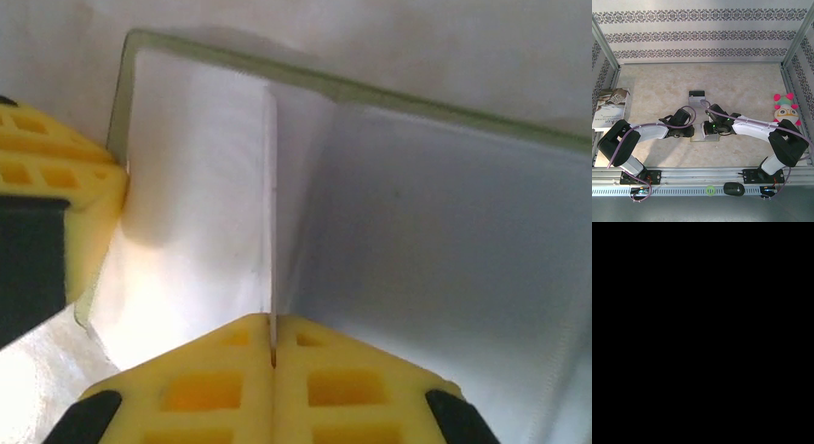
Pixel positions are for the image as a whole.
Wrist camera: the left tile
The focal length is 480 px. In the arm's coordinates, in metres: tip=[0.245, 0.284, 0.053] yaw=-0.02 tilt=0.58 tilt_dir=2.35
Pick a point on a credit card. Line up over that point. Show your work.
Credit card: pixel (271, 192)
Where the gripper would land: (334, 280)
Offset right in the picture ≈ -0.017 m
Offset up in the picture ≈ 0.024 m
Picture right, in the arm's axes = (cos(yaw), sin(yaw)) = (cos(-0.02), sin(-0.02)) = (1.000, -0.020)
Picture up, in the arm's axes = (-sin(yaw), cos(yaw)) = (0.020, 1.000)
Move = offset right × picture right + offset up × picture up = -0.017 × (1.000, -0.020) + 0.024 × (0.020, 1.000) = (-0.017, 0.024) m
Goal = tip + move = (0.245, 0.284) + (-0.017, 0.024) = (0.228, 0.308) m
Length of the move = √((-0.017)² + 0.024²) = 0.029 m
Lined up before the move (within 0.02 m)? 0.029 ≥ 0.02, so no
